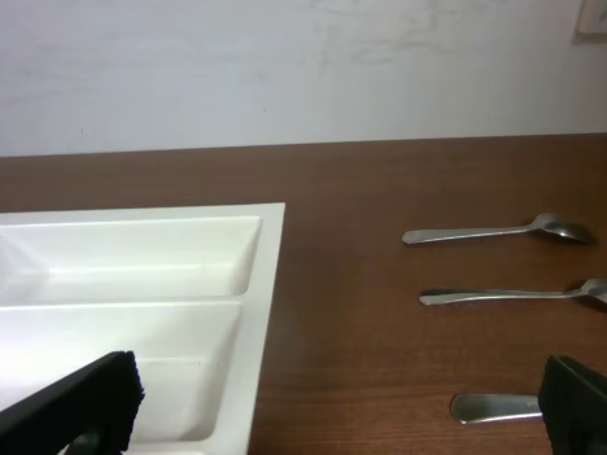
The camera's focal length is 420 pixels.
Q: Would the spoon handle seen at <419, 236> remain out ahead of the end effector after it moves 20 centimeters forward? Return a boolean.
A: true
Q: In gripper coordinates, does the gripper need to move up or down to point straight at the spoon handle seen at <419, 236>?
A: It's down.
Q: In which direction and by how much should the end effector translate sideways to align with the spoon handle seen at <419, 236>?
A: Best guess: 3.1 inches to the right.
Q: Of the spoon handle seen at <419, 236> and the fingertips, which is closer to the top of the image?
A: The spoon handle seen at <419, 236> is nearer the top of the image than the fingertips.
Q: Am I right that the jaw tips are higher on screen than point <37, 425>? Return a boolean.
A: True.
